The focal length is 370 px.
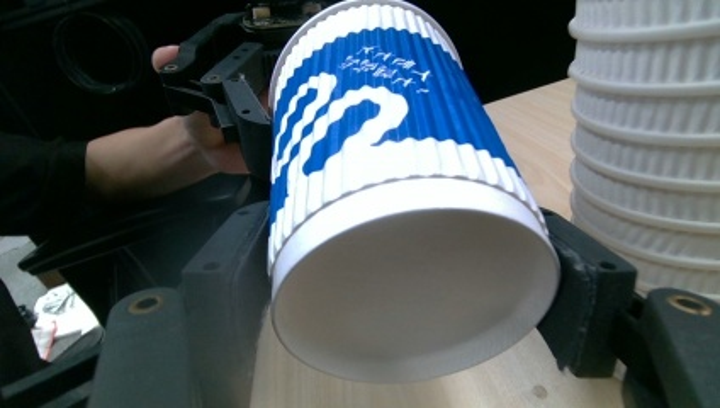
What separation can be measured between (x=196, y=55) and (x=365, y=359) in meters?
0.134

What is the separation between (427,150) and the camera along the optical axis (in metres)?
0.057

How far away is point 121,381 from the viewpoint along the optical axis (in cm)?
4.5

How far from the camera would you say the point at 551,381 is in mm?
176

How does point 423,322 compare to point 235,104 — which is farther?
point 235,104

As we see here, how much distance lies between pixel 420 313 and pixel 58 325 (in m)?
1.493

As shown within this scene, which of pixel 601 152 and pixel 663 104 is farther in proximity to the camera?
pixel 601 152

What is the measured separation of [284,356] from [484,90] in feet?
3.617

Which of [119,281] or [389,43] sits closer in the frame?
[389,43]

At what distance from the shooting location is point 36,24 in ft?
3.029

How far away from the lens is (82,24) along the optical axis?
0.942 m

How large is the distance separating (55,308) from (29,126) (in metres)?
0.621

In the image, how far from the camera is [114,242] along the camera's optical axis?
1.221ft

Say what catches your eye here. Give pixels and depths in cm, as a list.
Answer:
- cup (382, 170): 5.5 cm

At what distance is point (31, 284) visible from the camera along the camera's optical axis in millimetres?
1414

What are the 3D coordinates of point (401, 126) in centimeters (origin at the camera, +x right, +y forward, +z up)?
(0.7, 6.1, 1.3)

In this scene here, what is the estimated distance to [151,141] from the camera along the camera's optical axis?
0.331 metres

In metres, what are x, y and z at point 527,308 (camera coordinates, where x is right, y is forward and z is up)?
(0.033, 0.072, -0.020)
